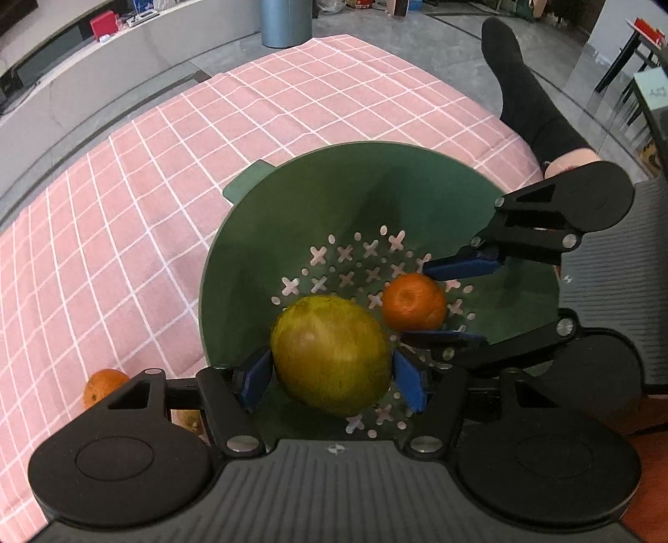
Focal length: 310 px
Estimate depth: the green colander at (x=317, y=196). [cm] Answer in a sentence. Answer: Relative to the camera, the green colander at (x=317, y=196) sits at a depth of 20.1 centimeters.
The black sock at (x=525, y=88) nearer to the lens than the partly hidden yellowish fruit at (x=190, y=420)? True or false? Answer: false
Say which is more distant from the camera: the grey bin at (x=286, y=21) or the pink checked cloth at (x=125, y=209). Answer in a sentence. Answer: Measured from the camera, the farther of the grey bin at (x=286, y=21) and the pink checked cloth at (x=125, y=209) is the grey bin.
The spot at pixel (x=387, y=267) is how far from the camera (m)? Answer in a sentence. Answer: The spot at pixel (x=387, y=267) lies at roughly 0.233 meters from the camera.
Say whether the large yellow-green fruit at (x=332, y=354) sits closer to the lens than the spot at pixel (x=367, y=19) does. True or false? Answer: true
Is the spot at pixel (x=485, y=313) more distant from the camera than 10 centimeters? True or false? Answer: true
